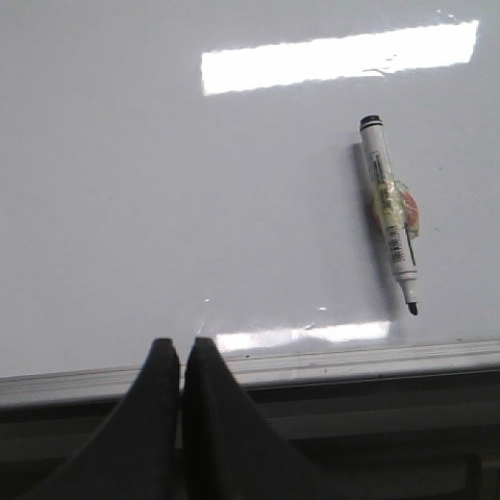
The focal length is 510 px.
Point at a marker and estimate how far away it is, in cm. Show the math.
Position in the image: (390, 211)
Endpoints: (371, 116), (410, 311)
Apparent span = √((410 - 371)² + (311 - 116)²) = 199 px
True span ≈ 13.5 cm
Depth = focal length × true span / apparent span = 510 × 13.5 / 199 = 34.6 cm
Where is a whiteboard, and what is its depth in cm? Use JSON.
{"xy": [56, 207], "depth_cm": 37.2}
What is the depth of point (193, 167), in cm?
37.8
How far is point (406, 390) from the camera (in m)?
0.338
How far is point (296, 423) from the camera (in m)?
0.353
